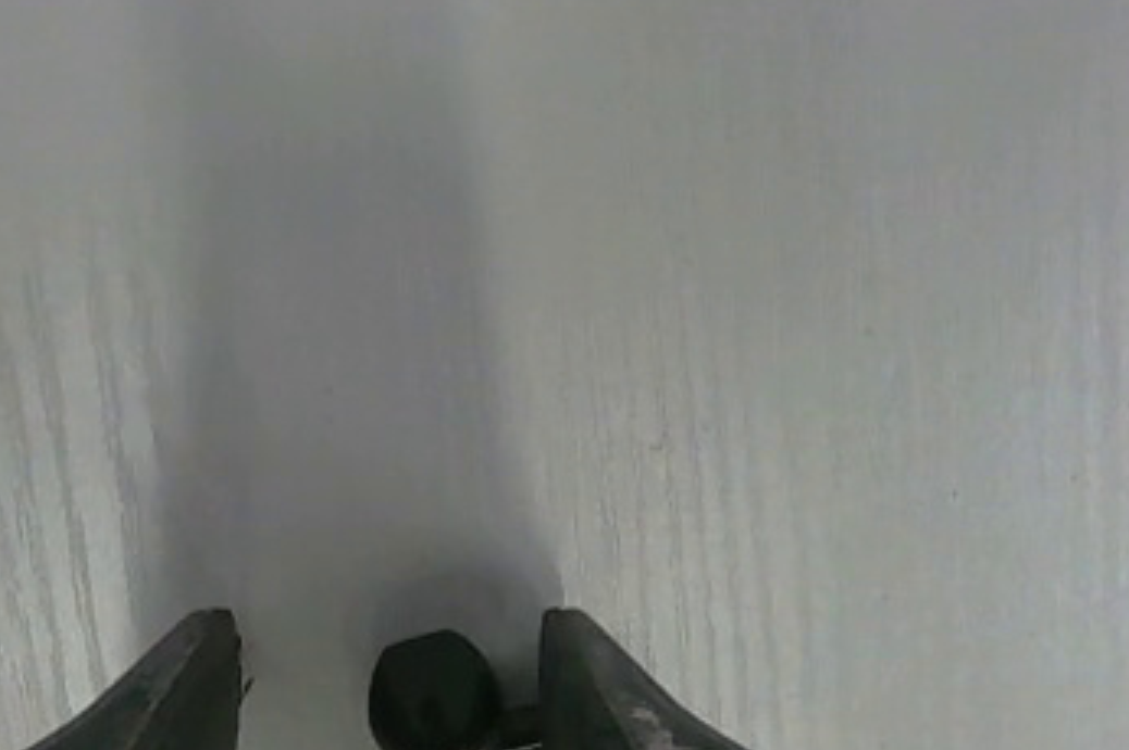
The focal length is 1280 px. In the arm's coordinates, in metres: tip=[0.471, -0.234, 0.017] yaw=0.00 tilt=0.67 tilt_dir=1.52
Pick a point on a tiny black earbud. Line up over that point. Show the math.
Tiny black earbud: at (432, 699)
Going straight down, the gripper lands at: (384, 637)
Error right in the image ~ 0.005 m
Error up in the image ~ -0.005 m
Image right, in the arm's axes = (cos(yaw), sin(yaw)) = (cos(0.00), sin(0.00)) = (1.000, 0.000)
Image up, in the arm's axes = (-sin(yaw), cos(yaw)) = (0.000, 1.000)
Move = error right * image right + error up * image up = 0.005 * (1.000, 0.000) + (-0.005) * (0.000, 1.000) = (0.005, -0.005) m
Goal = tip + move = (0.471, -0.234) + (0.005, -0.005) = (0.476, -0.239) m
Distance to move = sqrt(0.005**2 + (-0.005)**2) = 0.007 m
Already lined up (within 0.02 m)? 0.007 < 0.02, so yes
